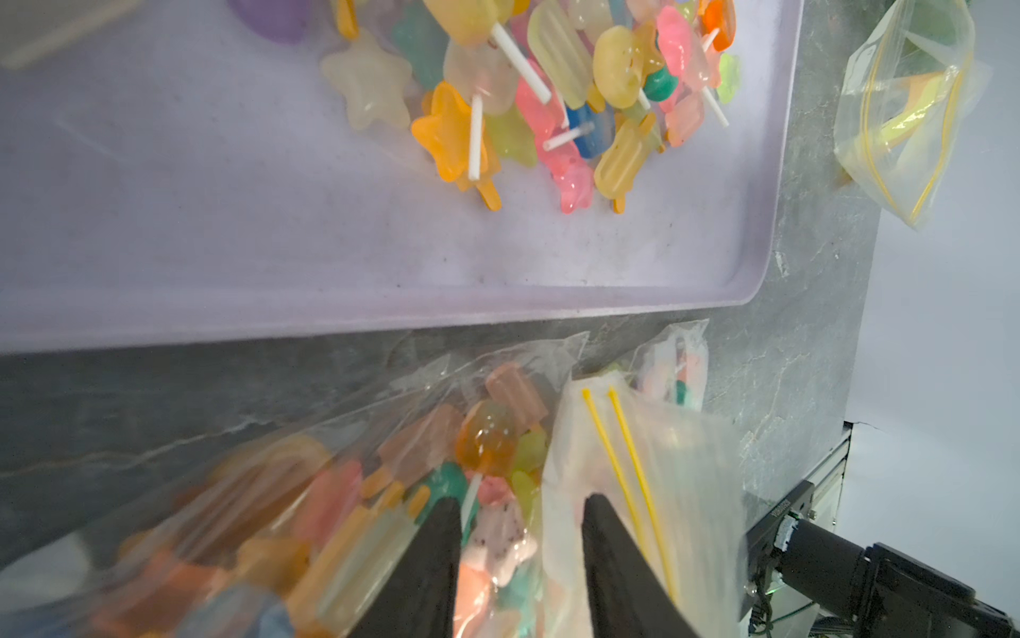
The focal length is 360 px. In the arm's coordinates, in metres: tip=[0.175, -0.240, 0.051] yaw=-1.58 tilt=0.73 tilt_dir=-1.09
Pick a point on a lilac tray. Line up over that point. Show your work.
Lilac tray: pixel (203, 213)
Spot straight below the gripper: (471, 479)
Error right in the picture ≈ -0.057 m
Error up in the picture ≈ 0.072 m
Picture right, in the arm's axes = (cos(yaw), sin(yaw)) = (cos(-1.58), sin(-1.58)) = (-0.009, -1.000)
Picture up, in the arm's axes = (-sin(yaw), cos(yaw)) = (1.000, -0.009)
Move = error right × picture right + error up × picture up = -0.057 × (-0.009, -1.000) + 0.072 × (1.000, -0.009) = (0.073, 0.056) m
New position = tip + move = (0.175, -0.240) + (0.073, 0.056) = (0.248, -0.184) m
Distance to move = √(0.073² + 0.056²) = 0.092 m
Lined up before moving (within 0.02 m)? 0.092 ≥ 0.02, so no
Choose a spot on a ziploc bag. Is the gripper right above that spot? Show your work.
Ziploc bag: pixel (263, 548)
Spot straight below the gripper: (471, 479)
Error right in the picture ≈ -0.053 m
Error up in the picture ≈ 0.002 m
Picture right, in the arm's axes = (cos(yaw), sin(yaw)) = (cos(-1.58), sin(-1.58)) = (-0.009, -1.000)
Picture up, in the arm's axes = (-sin(yaw), cos(yaw)) = (1.000, -0.009)
Move = error right × picture right + error up × picture up = -0.053 × (-0.009, -1.000) + 0.002 × (1.000, -0.009) = (0.002, 0.053) m
New position = tip + move = (0.175, -0.240) + (0.002, 0.053) = (0.177, -0.187) m
Distance to move = √(0.002² + 0.053²) = 0.053 m
Lined up (within 0.02 m)? 0.053 ≥ 0.02, so no
